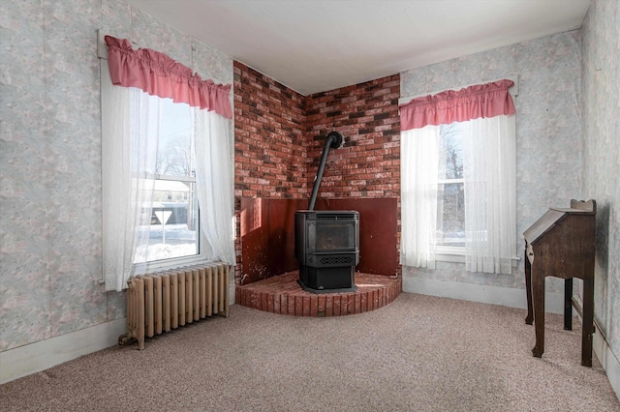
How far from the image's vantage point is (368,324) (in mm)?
3066

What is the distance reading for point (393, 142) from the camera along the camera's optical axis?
4.28m

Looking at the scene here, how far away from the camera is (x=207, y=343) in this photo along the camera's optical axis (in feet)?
8.70

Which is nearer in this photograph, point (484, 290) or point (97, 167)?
point (97, 167)

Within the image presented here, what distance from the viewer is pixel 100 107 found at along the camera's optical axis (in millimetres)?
2605

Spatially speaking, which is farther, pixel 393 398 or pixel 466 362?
pixel 466 362

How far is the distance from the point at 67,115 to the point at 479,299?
13.9ft

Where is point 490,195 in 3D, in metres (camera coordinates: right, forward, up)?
(1.93, 3.56, 0.11)

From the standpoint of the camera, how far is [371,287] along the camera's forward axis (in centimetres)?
369

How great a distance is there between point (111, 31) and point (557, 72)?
4.12 meters

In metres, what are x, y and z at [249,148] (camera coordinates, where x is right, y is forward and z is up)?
(-0.73, 4.01, 0.69)

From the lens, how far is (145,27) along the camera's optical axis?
2.93 meters

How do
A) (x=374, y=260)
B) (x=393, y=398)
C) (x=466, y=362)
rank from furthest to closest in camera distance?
(x=374, y=260)
(x=466, y=362)
(x=393, y=398)

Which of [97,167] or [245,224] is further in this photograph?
[245,224]

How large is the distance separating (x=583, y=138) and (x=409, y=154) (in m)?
1.66

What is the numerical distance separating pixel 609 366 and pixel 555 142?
215 centimetres

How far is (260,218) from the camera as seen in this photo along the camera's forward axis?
4.09 metres

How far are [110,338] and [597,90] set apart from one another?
426 cm

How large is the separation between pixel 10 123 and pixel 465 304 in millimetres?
4248

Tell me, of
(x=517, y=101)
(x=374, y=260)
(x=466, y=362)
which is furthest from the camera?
(x=374, y=260)

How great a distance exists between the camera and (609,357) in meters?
2.05

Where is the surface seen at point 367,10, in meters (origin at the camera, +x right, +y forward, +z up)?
(0.50, 2.89, 1.70)

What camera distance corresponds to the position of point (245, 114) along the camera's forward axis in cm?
397
